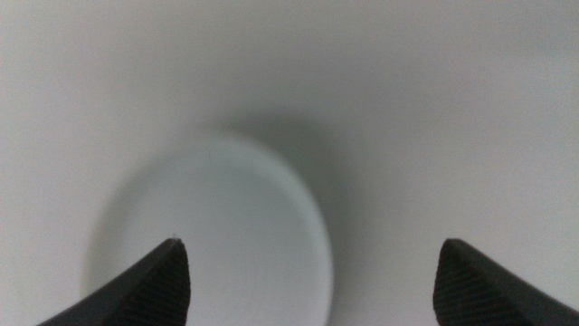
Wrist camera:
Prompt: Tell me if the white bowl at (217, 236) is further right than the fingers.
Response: No

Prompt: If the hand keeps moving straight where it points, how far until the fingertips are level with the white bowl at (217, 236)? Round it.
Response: ~15 centimetres

